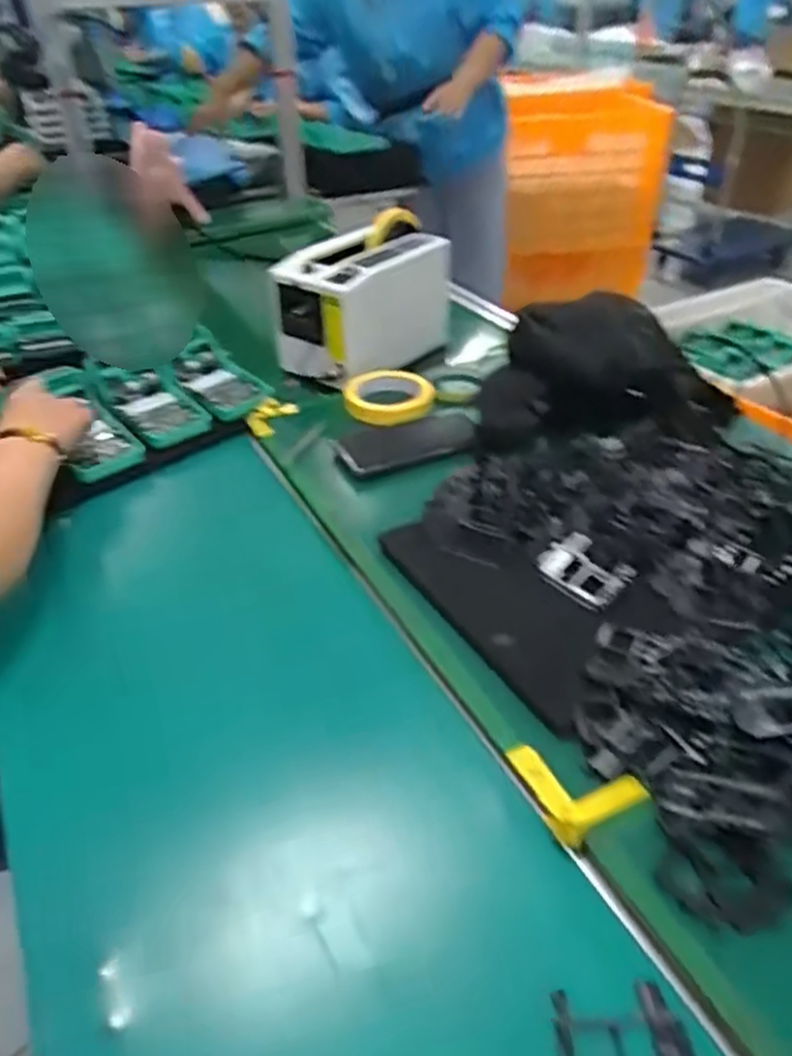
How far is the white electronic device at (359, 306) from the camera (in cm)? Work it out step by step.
Opposite edges: (273, 306), (449, 306)
Actual span ≈ 23.6 cm
Apparent span = 449 - 273 = 176 px
Focal length ≈ 740 px
Distance = focal length × actual span / apparent span = 740 × 23.6 / 176 = 99.2 cm
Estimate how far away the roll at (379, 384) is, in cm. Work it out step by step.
Opposite edges: (344, 403), (435, 392)
Actual span ≈ 11.0 cm
Apparent span = √((435 - 344)² + (403 - 392)²) = 92 px
Distance = focal length × actual span / apparent span = 740 × 11.0 / 92 = 88.5 cm
